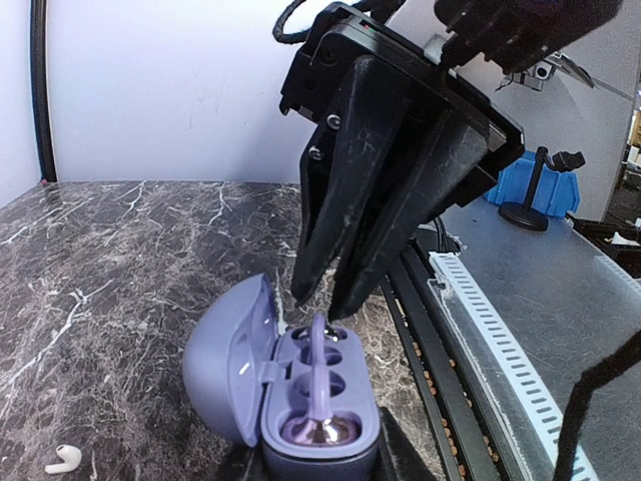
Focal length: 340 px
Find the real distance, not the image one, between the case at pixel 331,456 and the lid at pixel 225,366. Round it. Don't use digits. Three centimetres
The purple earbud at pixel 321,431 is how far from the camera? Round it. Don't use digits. Six centimetres
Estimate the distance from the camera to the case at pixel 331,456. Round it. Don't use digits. Six centimetres
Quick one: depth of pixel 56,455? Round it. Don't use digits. Sixteen centimetres
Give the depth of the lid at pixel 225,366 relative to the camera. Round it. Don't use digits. Six centimetres
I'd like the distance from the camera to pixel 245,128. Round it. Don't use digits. Sixty-nine centimetres
